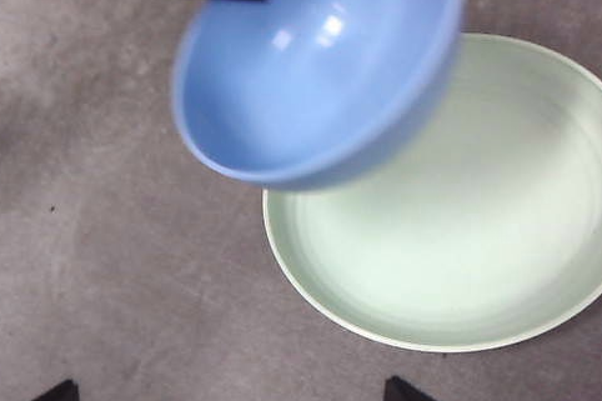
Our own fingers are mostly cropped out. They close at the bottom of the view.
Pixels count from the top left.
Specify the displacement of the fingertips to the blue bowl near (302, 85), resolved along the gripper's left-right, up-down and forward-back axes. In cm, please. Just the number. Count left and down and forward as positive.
-3.7, -5.1, +20.6
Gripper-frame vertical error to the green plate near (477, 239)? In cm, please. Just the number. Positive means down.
+3.1
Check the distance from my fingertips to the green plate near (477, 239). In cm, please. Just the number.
24.1
